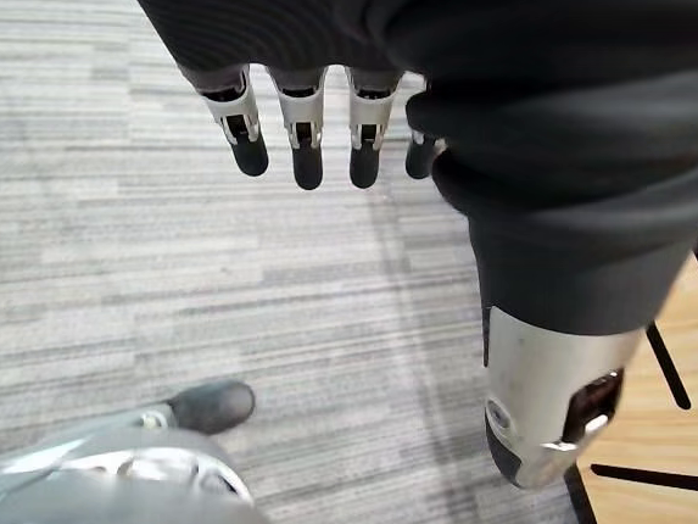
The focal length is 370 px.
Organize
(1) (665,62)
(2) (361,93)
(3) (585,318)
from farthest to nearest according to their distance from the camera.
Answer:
(2) (361,93), (3) (585,318), (1) (665,62)

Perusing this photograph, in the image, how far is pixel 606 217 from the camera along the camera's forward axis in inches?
1.88

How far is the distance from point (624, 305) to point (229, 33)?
0.08m

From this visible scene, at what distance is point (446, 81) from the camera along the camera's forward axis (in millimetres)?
49

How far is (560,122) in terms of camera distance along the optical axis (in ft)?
0.14

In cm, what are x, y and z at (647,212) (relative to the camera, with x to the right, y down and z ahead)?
(3.7, -0.6, 4.7)

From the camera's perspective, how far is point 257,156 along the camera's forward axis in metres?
0.15

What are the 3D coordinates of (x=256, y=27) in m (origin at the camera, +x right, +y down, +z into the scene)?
(-0.016, -0.041, 0.066)

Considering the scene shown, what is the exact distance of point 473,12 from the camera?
0.135 ft

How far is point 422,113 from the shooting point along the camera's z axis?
5.6cm

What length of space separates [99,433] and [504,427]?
0.32 metres

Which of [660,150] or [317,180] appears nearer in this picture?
[660,150]

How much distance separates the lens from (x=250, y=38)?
70mm

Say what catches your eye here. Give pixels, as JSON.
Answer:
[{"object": "floor", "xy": [91, 212]}]

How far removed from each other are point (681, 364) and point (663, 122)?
0.32 m

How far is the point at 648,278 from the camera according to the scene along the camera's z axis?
53mm

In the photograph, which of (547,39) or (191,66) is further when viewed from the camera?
(191,66)

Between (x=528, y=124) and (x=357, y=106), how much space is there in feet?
0.32
